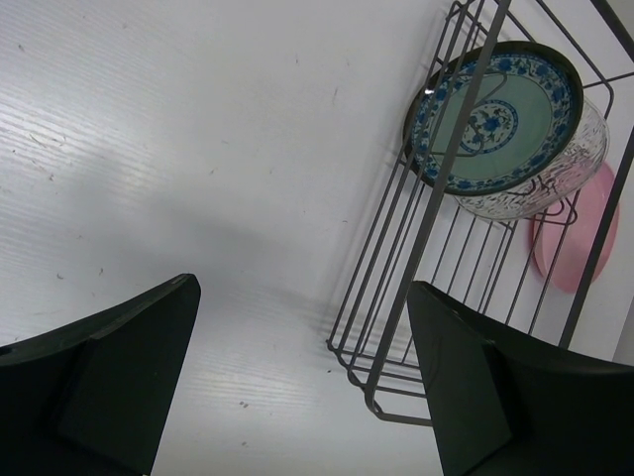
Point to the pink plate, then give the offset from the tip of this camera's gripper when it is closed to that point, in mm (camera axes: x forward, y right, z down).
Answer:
(575,238), offset (435, 397, -21)

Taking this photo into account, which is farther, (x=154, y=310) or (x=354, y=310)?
(x=354, y=310)

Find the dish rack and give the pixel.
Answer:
(403, 297)

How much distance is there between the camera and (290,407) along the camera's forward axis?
0.38 meters

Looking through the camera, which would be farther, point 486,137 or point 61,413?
point 486,137

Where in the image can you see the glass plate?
(536, 188)

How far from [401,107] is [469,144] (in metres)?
0.08

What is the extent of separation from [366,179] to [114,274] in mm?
238

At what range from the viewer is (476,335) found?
8.9 cm

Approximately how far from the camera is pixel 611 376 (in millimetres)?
47

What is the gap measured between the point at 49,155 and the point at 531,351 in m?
0.30

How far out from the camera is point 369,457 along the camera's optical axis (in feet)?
1.48

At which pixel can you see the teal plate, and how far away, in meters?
(493, 116), 0.352 meters

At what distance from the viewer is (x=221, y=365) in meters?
0.34

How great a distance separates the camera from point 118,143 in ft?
0.91

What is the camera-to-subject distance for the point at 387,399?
1.468 ft

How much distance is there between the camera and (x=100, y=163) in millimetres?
273

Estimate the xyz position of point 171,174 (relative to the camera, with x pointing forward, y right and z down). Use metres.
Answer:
(0.297, -0.111, -0.052)

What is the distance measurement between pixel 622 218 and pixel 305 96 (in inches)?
24.55

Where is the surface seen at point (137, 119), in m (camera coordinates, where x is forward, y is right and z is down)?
(0.280, -0.130, -0.088)

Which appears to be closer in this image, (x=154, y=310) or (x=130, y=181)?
(x=154, y=310)
